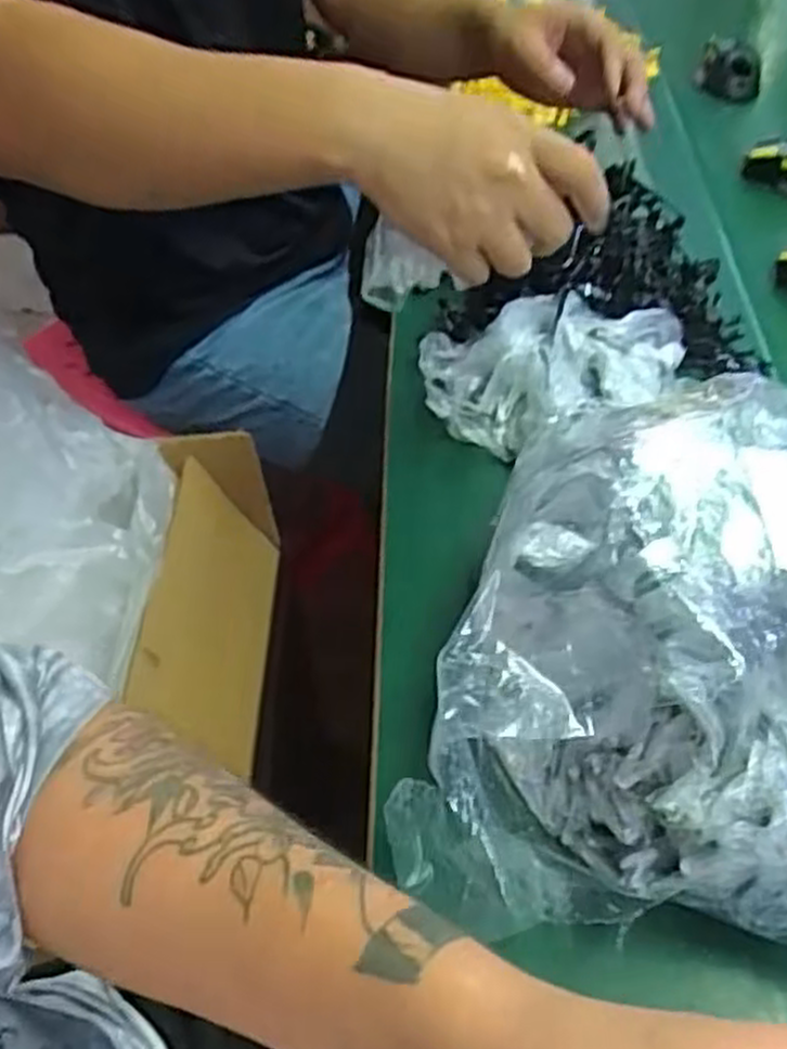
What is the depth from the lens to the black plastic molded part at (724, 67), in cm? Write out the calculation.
Edges: (729, 38), (729, 105)
True span parallel to the image plane ~ 7.0 cm
Span in the image = 105 - 38 = 67 px
Focal length ~ 870 px
Depth = focal length * true span / span in the image = 870 * 7.0 / 67 = 90.9 cm
